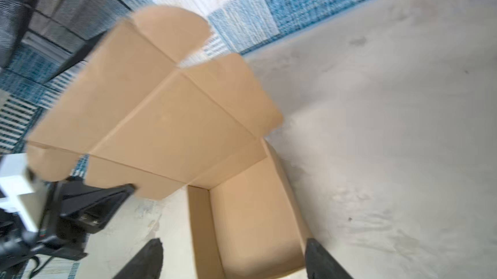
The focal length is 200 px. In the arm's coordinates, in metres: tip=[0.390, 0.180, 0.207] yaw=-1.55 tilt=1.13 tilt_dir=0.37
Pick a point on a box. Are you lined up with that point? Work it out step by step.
Box: at (169, 127)
Spot straight below the gripper: (327, 259)
Error right in the image ≈ -0.090 m
Error up in the image ≈ 0.115 m
Image right, in the arm's axes = (cos(yaw), sin(yaw)) = (cos(-1.55), sin(-1.55)) = (0.021, -1.000)
Image up, in the arm's axes = (-sin(yaw), cos(yaw)) = (1.000, 0.021)
Move = error right * image right + error up * image up = -0.090 * (0.021, -1.000) + 0.115 * (1.000, 0.021) = (0.113, 0.092) m
New position = tip + move = (0.390, 0.180) + (0.113, 0.092) = (0.503, 0.272) m
Distance to move = sqrt(0.113^2 + 0.092^2) = 0.146 m
Lined up (within 0.02 m)? 0.146 >= 0.02, so no
